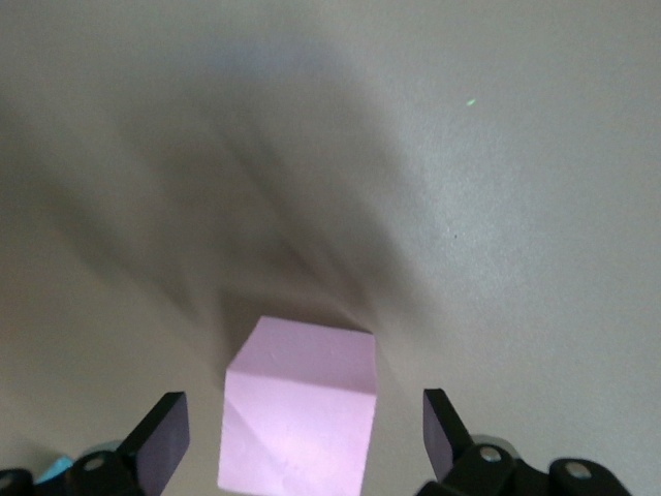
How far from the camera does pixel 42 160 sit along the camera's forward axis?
0.20 m

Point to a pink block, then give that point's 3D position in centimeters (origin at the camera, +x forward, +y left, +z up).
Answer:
(298, 412), at (16.0, 1.4, -6.5)

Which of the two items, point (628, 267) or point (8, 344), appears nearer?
point (628, 267)

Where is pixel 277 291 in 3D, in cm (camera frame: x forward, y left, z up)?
(21.1, 2.9, -2.2)

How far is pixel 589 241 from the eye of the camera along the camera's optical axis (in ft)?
0.63

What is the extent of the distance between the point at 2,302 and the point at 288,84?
202 mm

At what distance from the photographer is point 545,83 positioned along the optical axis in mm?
179

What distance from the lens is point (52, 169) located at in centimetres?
20.5

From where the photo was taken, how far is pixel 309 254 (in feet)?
0.68

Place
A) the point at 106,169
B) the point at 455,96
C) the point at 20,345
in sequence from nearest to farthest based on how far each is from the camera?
the point at 455,96, the point at 106,169, the point at 20,345

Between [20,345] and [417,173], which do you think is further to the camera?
[20,345]

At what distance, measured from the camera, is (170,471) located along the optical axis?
132 millimetres

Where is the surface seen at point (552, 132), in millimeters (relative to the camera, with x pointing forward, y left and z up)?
(183, -101, 54)

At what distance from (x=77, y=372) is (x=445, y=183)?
0.23m

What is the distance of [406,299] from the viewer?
207 millimetres

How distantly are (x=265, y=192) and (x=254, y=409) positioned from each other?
101 millimetres

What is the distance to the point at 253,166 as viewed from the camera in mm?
198

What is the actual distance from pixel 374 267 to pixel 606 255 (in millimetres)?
114
